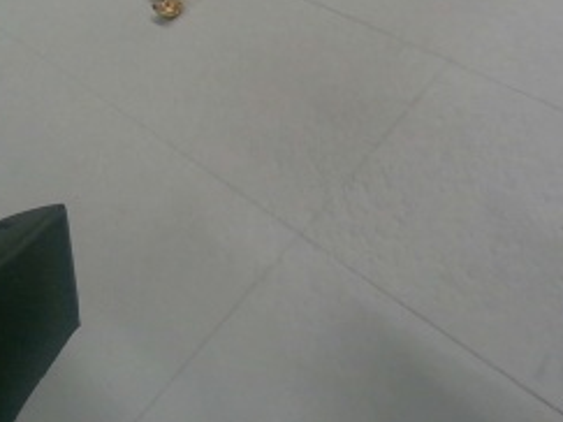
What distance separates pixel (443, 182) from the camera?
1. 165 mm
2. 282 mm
1.
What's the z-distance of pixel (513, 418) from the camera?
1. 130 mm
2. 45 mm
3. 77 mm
1.
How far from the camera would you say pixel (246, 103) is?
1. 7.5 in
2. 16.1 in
1.
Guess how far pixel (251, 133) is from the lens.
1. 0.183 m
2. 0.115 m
1.
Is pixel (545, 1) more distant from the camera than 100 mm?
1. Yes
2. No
1.
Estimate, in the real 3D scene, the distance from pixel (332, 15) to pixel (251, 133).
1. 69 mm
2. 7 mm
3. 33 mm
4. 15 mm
1.
